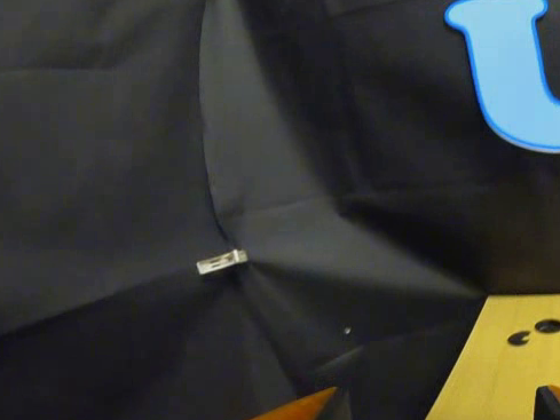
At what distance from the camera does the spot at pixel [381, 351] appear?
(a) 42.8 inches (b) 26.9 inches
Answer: (b)
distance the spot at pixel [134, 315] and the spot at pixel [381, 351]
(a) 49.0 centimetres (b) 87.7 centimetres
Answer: (a)
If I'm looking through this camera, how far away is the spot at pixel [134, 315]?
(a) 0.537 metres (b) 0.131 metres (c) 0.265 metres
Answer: (a)
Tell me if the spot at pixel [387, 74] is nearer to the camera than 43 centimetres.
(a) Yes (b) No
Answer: (b)
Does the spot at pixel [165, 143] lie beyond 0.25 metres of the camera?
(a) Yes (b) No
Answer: (a)
